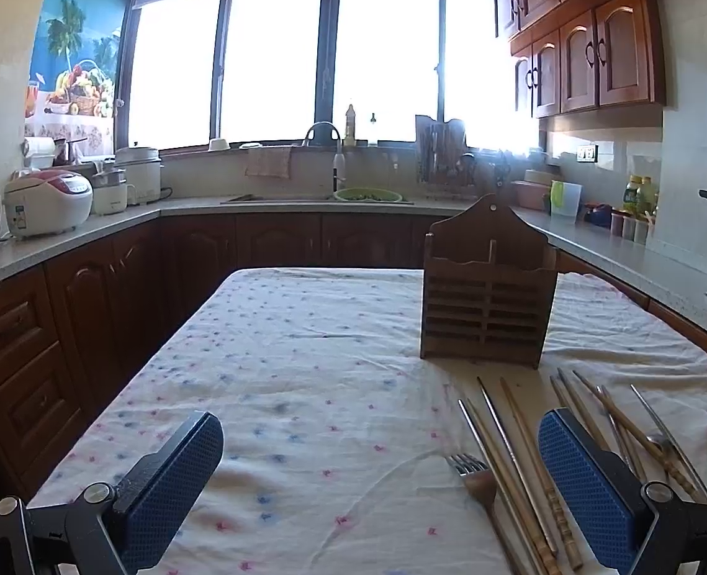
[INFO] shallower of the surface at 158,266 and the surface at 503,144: The surface at 158,266
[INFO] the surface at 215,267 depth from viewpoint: 154 cm
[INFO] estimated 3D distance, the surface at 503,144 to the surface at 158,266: 194 cm
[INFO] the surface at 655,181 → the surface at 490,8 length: 146 cm
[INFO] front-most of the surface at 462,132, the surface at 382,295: The surface at 382,295
